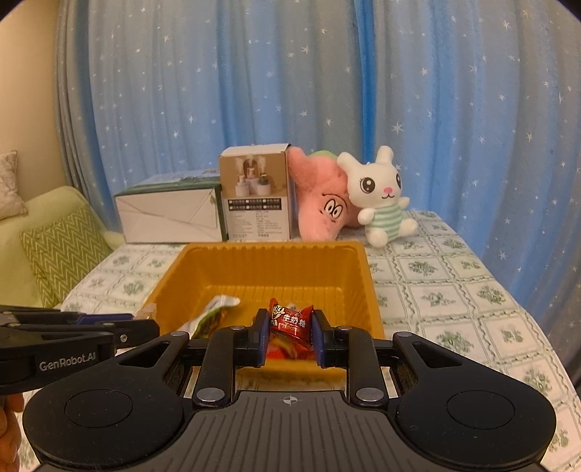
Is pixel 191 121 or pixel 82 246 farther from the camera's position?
pixel 82 246

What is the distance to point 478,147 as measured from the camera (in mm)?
577

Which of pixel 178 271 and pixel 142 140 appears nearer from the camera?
pixel 178 271

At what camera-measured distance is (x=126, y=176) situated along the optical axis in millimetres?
1071

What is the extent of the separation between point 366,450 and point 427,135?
0.711 metres

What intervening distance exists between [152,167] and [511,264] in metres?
1.359

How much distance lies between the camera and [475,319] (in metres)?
0.315

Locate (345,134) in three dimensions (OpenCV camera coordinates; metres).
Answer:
(0.140, -0.295, 0.631)

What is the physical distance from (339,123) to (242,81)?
0.362m

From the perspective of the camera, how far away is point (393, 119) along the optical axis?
22.98 inches

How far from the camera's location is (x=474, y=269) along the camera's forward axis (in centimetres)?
40.8

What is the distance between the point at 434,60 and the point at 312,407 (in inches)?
29.10

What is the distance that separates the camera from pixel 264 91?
0.695 meters

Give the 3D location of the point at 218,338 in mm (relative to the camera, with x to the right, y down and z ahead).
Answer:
(-24, 29, 86)

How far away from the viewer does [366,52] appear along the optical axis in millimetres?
526

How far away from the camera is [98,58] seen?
77.8cm

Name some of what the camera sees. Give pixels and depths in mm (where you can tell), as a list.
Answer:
- green zigzag cushion (63, 247): 877 mm
- red wrapped candy (290, 320): 132 mm
- pale green sofa (50, 203)

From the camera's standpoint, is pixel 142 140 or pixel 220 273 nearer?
pixel 220 273
